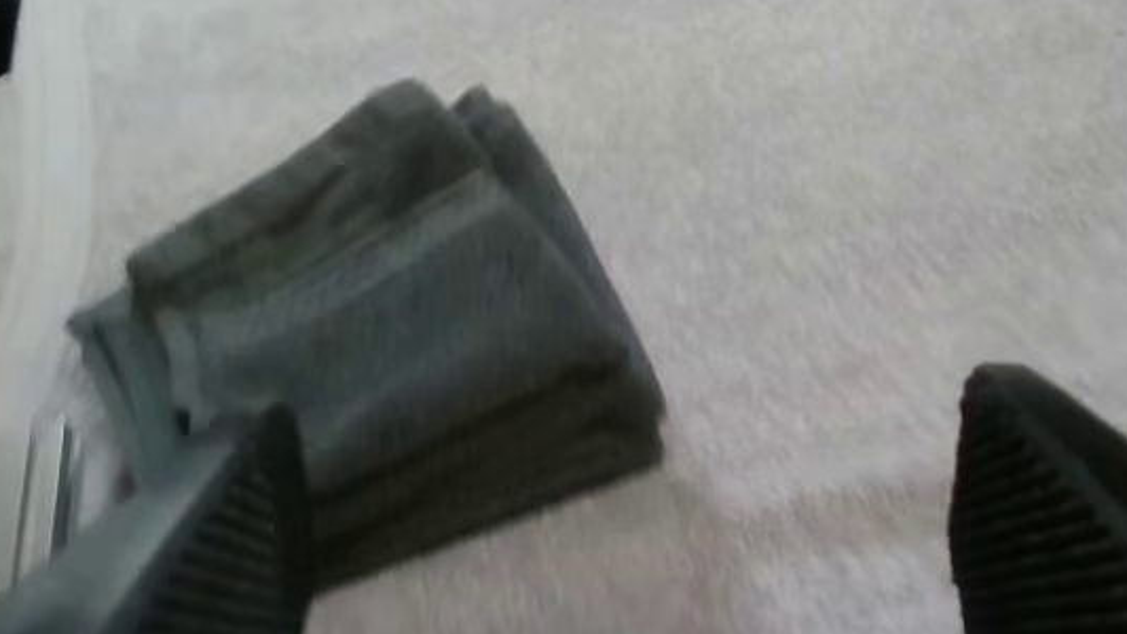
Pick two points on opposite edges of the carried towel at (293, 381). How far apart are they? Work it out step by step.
Physical size ≈ 16.3 cm
Edge pixels: (129, 458), (589, 244)
Size in pixels = √((589 − 129)² + (458 − 244)²) = 507 px
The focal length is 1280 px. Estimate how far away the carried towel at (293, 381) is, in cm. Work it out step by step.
Depth = focal length × physical size ÷ size in pixels = 1280 × 16.3 ÷ 507 = 41.2 cm
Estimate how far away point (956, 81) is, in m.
0.53
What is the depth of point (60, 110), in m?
0.60
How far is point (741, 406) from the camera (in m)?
0.43
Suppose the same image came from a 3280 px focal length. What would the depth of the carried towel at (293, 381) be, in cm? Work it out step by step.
Depth = focal length × physical size ÷ size in pixels = 3280 × 16.3 ÷ 507 = 105.5 cm
